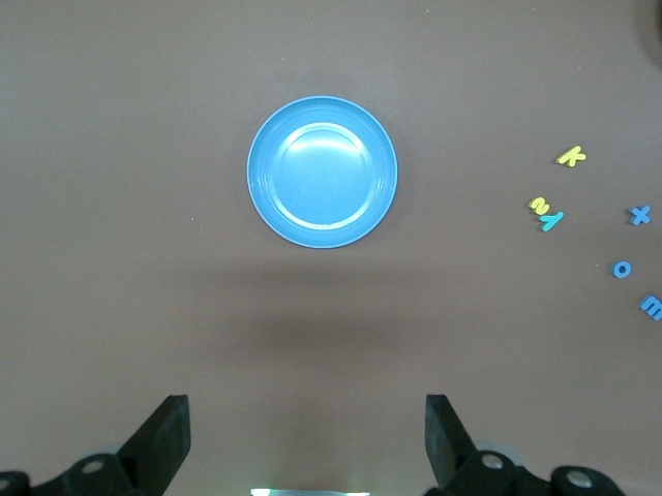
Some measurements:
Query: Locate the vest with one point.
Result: not in frame
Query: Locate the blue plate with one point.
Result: [322, 173]
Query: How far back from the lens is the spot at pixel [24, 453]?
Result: 63.2 centimetres
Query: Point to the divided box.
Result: not visible
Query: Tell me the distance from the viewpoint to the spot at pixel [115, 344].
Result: 59.7 centimetres
